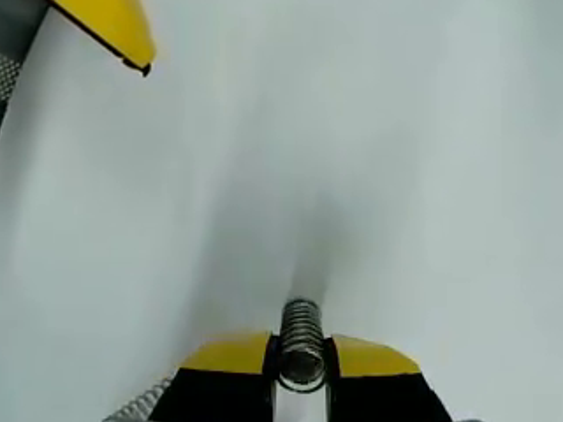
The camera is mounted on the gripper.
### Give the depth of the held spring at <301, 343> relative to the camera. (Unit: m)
0.115 m.

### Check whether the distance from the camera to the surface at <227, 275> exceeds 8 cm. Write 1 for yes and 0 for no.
1

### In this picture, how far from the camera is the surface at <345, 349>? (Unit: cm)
10.1 cm.

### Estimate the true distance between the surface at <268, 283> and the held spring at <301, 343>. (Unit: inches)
1.8 in.

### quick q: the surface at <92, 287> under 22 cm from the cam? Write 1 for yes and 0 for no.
1

